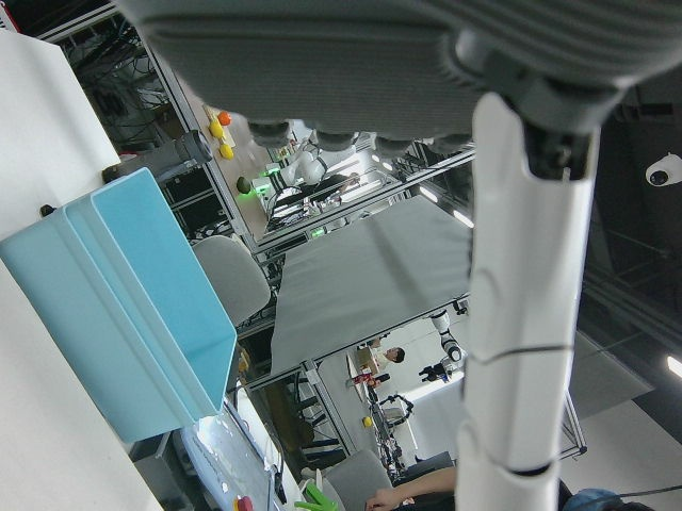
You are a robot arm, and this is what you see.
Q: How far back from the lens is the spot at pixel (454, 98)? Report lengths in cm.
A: 8.3 cm.
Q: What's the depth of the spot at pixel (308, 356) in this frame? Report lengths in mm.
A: 2522 mm.
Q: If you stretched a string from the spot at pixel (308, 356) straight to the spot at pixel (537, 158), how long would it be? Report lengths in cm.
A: 251.5 cm.
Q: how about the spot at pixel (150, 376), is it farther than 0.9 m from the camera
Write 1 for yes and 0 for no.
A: 0
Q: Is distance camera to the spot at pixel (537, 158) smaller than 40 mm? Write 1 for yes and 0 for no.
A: 0
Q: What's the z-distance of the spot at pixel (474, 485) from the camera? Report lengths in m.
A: 0.103 m.
